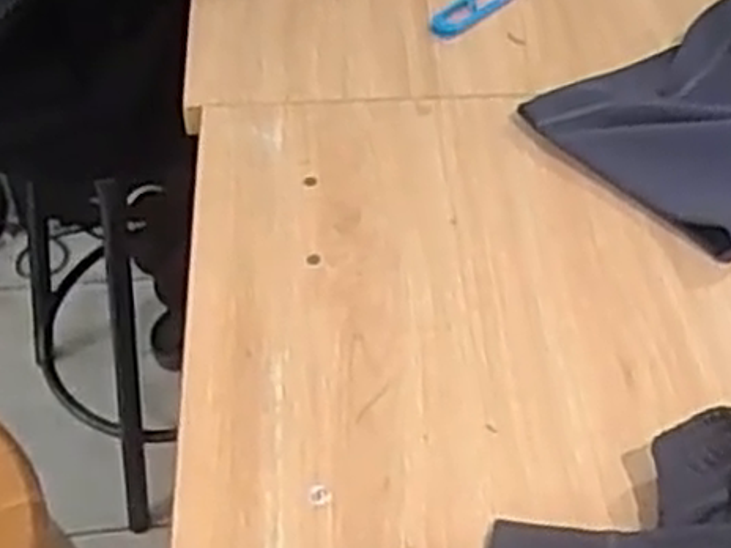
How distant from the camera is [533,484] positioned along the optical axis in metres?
0.57

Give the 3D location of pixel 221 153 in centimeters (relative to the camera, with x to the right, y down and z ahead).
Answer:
(-9.5, -8.1, 74.1)

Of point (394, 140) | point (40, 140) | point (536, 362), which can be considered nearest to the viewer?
point (536, 362)

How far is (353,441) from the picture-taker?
0.59 meters

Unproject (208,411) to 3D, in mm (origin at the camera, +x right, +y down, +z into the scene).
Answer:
(-80, 71, 604)

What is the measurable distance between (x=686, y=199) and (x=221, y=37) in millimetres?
357

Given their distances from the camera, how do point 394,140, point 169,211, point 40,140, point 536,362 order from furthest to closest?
point 169,211 > point 40,140 > point 394,140 > point 536,362

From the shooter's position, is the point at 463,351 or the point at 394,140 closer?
the point at 463,351

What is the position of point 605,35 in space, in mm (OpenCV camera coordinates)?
(234, -232, 1034)

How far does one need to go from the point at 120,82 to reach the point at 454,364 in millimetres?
453

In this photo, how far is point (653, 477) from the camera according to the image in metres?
0.57

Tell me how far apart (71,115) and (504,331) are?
0.49 metres

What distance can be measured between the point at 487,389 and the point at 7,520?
1.087ft

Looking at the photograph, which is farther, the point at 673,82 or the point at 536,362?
the point at 673,82

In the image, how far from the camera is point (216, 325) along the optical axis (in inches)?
25.76

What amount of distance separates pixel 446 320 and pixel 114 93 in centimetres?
43.3

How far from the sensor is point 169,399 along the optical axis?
1.54 metres

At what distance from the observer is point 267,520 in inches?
22.04

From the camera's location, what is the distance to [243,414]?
60.1 cm

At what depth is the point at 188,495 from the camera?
56.6 cm

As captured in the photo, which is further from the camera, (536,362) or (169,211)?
(169,211)

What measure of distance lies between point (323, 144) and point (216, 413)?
0.694ft

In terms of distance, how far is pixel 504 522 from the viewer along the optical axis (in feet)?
1.81
